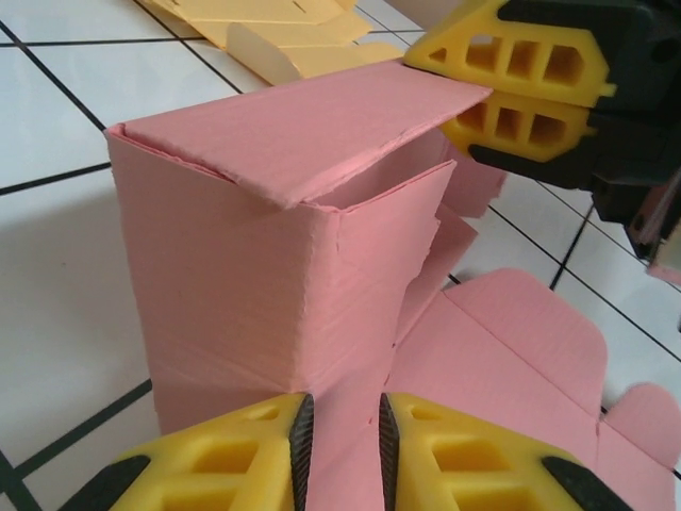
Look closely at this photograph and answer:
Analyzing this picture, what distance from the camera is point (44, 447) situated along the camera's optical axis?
11.7 cm

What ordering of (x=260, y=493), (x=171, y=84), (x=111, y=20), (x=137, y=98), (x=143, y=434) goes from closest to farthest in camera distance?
1. (x=260, y=493)
2. (x=143, y=434)
3. (x=137, y=98)
4. (x=171, y=84)
5. (x=111, y=20)

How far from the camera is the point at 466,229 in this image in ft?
0.89

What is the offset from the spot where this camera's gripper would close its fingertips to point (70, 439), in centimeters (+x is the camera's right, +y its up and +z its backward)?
(-7.9, -1.8, -2.7)

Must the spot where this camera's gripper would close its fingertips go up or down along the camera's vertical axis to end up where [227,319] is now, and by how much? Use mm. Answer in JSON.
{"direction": "up", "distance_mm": 22}

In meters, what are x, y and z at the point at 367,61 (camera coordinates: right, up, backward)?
(0.027, 0.183, -0.391)

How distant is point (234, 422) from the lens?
7.5 cm

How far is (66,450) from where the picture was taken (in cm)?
11.9

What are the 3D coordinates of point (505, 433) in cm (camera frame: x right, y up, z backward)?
(2.8, -2.9, -7.0)

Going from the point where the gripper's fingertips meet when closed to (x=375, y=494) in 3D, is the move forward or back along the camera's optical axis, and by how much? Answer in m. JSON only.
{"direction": "forward", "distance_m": 0.050}

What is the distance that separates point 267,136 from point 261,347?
0.04 metres

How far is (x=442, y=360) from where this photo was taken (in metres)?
0.20

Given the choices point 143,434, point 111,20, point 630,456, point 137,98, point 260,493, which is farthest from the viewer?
point 111,20

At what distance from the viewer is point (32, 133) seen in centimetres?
18.8

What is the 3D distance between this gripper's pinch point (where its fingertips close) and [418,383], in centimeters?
9.7

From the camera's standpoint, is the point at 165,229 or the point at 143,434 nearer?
the point at 165,229

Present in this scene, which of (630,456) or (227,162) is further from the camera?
(630,456)

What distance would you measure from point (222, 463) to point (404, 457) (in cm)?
3.1

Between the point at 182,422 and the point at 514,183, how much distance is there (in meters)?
0.33

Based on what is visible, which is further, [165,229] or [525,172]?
[525,172]

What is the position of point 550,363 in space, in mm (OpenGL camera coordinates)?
(113, -56, -223)

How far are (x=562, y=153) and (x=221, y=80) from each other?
0.23 metres

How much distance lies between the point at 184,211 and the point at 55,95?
194 millimetres

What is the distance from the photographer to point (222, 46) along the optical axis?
30.6 cm

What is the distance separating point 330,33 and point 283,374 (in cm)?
40.6

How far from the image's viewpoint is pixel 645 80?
0.377 feet

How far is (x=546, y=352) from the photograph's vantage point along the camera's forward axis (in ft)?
0.75
